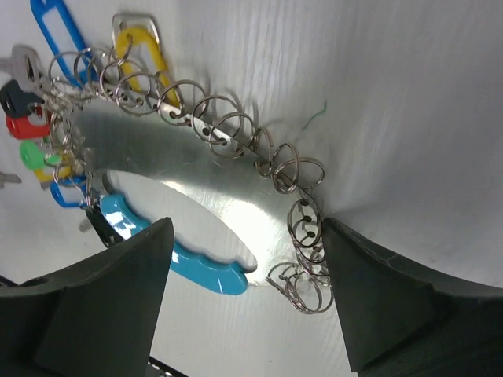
Input: As seen in the picture, which way should the gripper move horizontally to close the gap between itself and the yellow tag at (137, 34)?
[1] right [2] left
Output: [2] left
Input: To reach the yellow tag in this image, which way should the red-tagged key go vertically?
[1] down [2] up
Output: [2] up
Input: To place the red-tagged key at the yellow tag, which direction across the image would it travel, left or right?
[1] left [2] right
Output: [2] right
